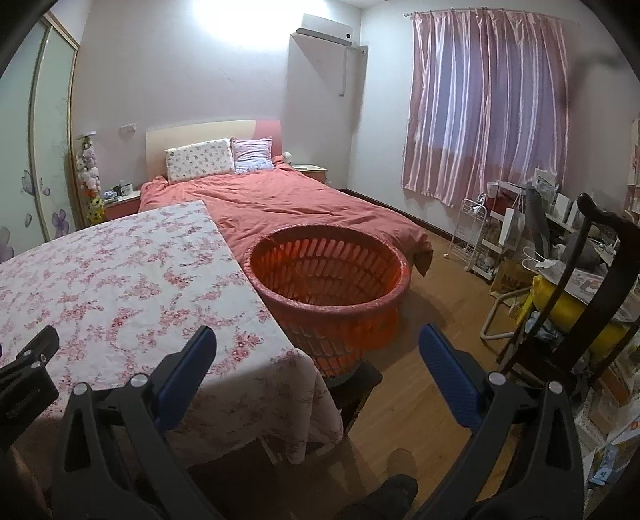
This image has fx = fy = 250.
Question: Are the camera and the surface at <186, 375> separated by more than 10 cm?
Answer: No

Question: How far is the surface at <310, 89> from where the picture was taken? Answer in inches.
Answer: 99.0 in

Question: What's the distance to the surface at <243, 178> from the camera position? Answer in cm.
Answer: 204.8 cm

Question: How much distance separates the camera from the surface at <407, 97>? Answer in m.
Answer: 2.290 m

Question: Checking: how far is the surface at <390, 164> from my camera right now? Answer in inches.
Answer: 110.5 in

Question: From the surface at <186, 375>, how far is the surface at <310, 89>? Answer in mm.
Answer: 3276 mm

